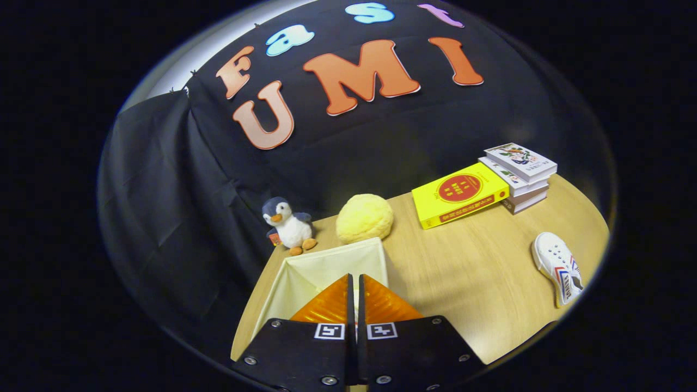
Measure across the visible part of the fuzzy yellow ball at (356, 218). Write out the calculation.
Actual size: about 15.0 cm
Endpoints: (336, 221), (393, 213)
Size in the image = sqrt((393 - 336)^2 + (221 - 213)^2) = 58 px
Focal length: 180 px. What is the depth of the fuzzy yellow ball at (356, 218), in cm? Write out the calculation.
Depth = focal length * actual size / size in the image = 180 * 15.0 / 58 = 46.6 cm
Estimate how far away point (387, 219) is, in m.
0.445
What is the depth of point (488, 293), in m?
0.210
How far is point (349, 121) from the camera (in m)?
0.602
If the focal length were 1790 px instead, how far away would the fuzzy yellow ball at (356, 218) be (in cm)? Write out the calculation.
Depth = focal length * actual size / size in the image = 1790 * 15.0 / 58 = 462.9 cm
